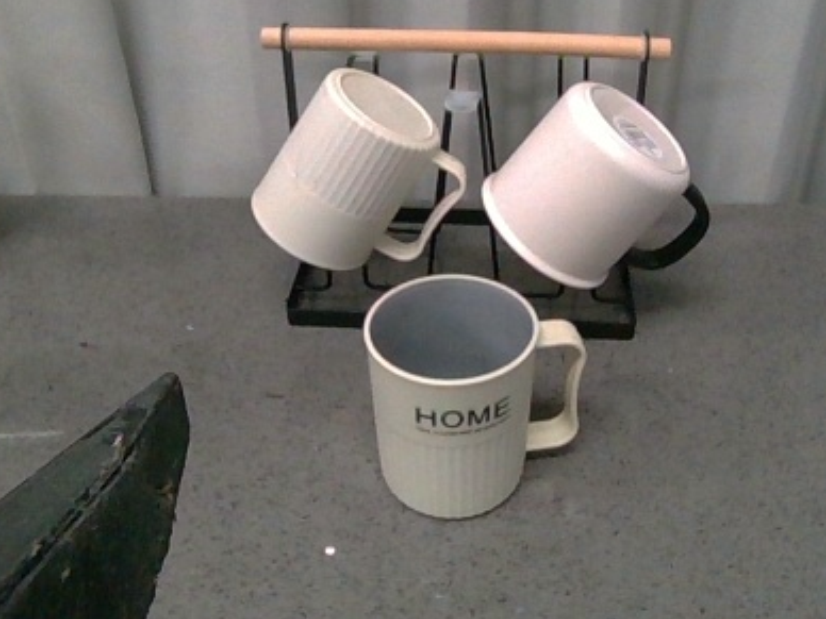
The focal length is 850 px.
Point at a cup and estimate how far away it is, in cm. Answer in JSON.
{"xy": [452, 339], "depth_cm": 45.9}
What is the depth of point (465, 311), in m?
0.449
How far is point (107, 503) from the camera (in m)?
0.078
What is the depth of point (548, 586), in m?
0.392
